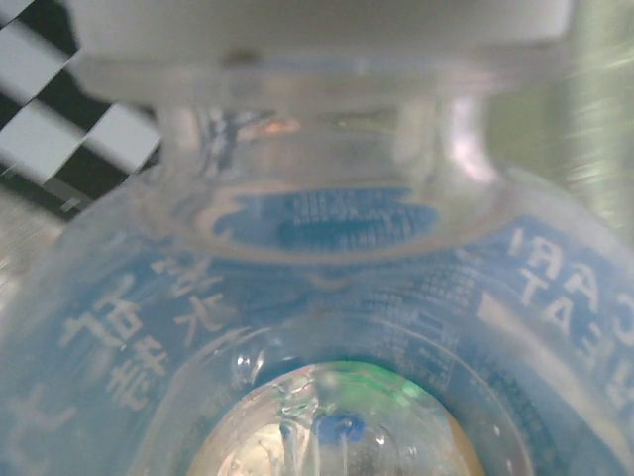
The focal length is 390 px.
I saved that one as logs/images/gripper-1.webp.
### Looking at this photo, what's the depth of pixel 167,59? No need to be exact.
Around 294mm.

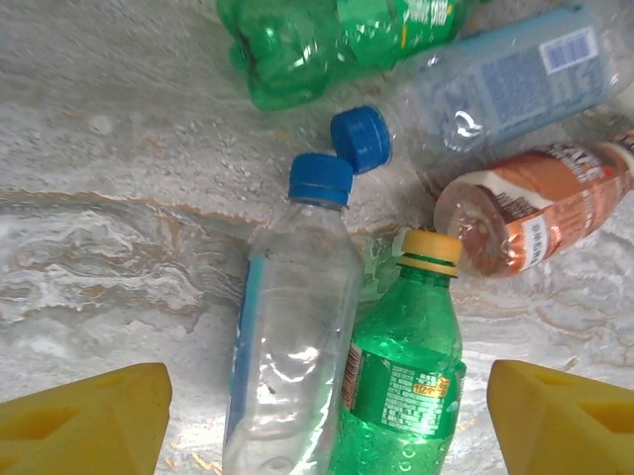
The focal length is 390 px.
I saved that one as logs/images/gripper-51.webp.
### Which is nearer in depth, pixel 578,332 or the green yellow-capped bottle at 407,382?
The green yellow-capped bottle at 407,382.

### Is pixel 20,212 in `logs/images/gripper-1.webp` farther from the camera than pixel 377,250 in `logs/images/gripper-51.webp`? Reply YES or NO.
YES.

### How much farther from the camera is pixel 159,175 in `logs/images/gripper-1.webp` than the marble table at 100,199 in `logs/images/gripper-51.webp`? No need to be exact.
103mm.

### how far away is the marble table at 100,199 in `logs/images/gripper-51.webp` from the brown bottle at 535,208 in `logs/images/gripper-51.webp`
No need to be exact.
Around 215mm.

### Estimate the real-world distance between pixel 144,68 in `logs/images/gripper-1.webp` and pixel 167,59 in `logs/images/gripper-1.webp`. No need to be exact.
Around 20mm.

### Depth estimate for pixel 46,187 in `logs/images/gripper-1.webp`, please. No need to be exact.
Around 268mm.

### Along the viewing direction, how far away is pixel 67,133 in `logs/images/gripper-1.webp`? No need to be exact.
Around 277mm.

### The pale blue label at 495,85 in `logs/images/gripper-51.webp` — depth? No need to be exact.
Around 183mm.

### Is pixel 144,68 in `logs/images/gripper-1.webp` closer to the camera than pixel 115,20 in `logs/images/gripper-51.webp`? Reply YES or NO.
NO.

